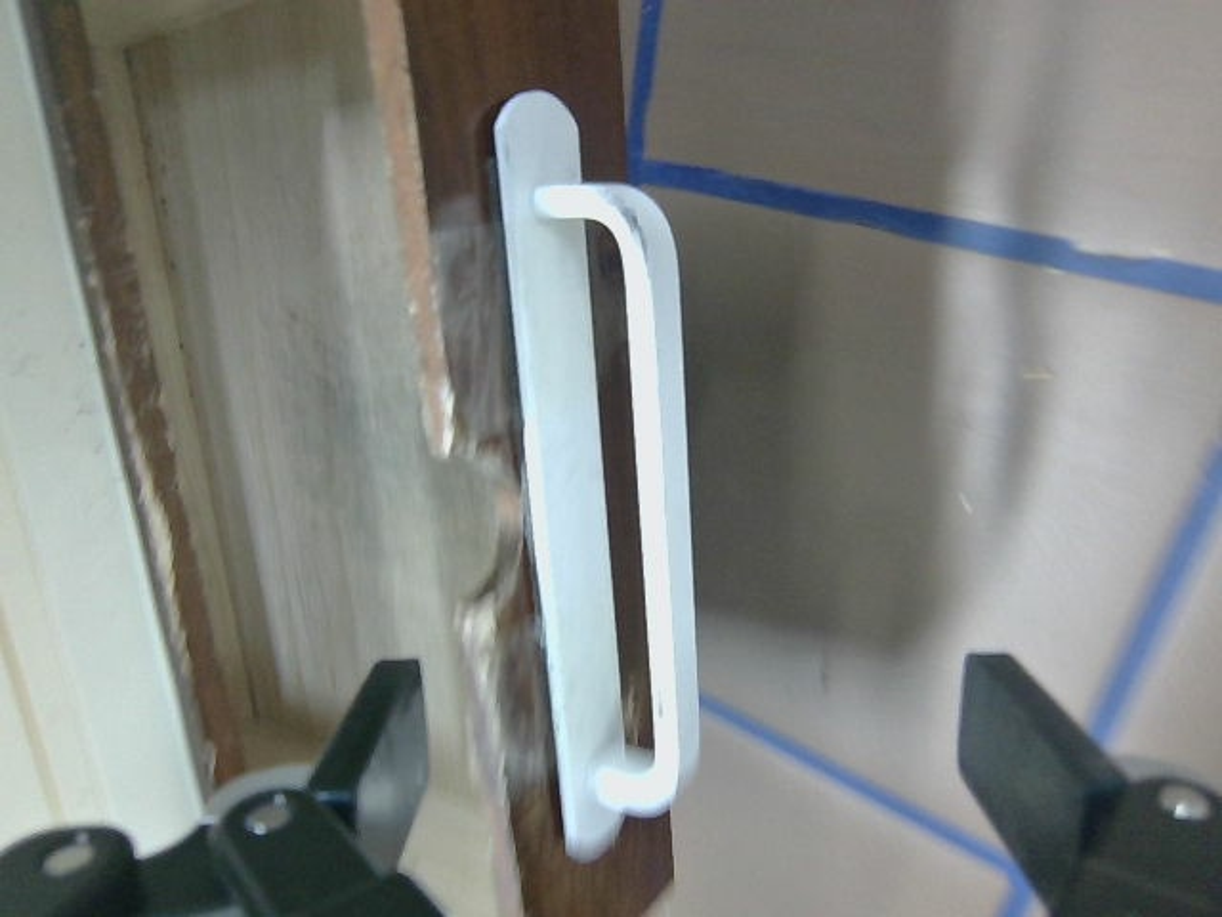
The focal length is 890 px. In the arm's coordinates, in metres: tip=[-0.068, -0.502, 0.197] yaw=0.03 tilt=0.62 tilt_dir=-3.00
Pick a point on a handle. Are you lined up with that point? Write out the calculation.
Handle: at (613, 782)
Going straight down, the gripper lands at: (997, 439)
Gap right in the picture ~ -0.051 m
Gap up in the picture ~ -0.066 m
Picture right, in the arm's axes = (cos(yaw), sin(yaw)) = (cos(0.03), sin(0.03)) = (1.000, 0.030)
Picture up, in the arm's axes = (-sin(yaw), cos(yaw)) = (-0.030, 1.000)
Move = gap right * picture right + gap up * picture up = -0.051 * (1.000, 0.030) + (-0.066) * (-0.030, 1.000) = (-0.049, -0.068) m
Target = tip + move = (-0.068, -0.502) + (-0.049, -0.068) = (-0.117, -0.570) m
Length of the move = sqrt((-0.049)**2 + (-0.068)**2) = 0.084 m
Lined up (within 0.02 m)? 0.084 >= 0.02, so no
